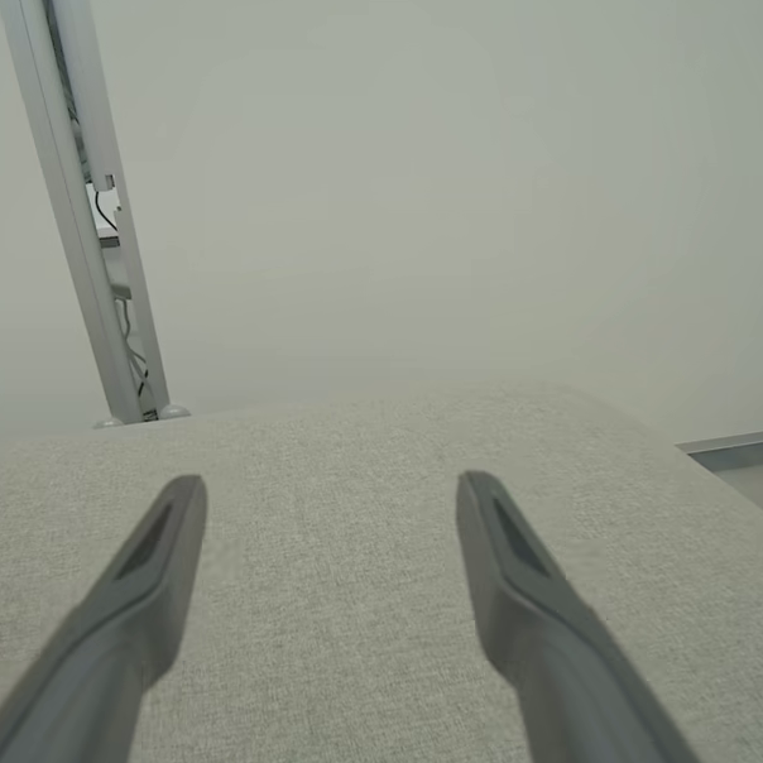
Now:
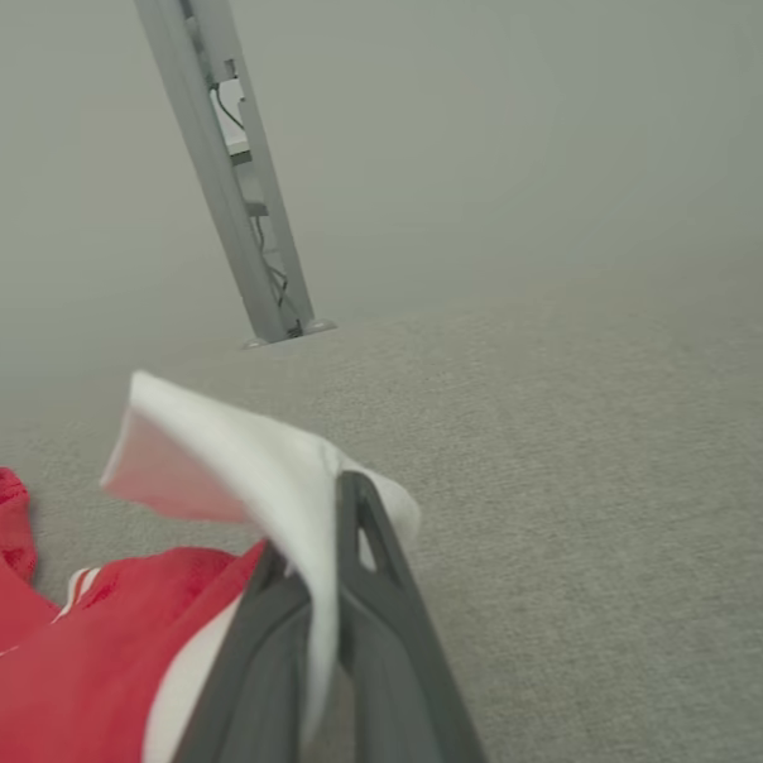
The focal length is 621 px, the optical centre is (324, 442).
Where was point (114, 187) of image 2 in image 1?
out of view
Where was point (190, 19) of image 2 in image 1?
[74, 122]
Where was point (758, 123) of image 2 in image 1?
[541, 282]
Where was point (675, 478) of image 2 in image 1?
[409, 553]
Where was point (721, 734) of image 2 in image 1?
[400, 730]
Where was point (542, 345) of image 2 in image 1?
[339, 446]
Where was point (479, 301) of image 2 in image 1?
[300, 404]
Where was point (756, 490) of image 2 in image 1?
[460, 564]
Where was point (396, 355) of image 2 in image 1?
[224, 444]
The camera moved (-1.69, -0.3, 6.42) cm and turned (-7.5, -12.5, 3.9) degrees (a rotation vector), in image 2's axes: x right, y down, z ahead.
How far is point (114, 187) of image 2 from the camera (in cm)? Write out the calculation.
In image 1: out of view, so can't triangulate
Depth ≈ 59.2 cm
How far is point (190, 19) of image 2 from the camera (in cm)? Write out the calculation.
In image 1: (74, 122)
Lens distortion: too large to triangulate
Depth ≈ 53.0 cm
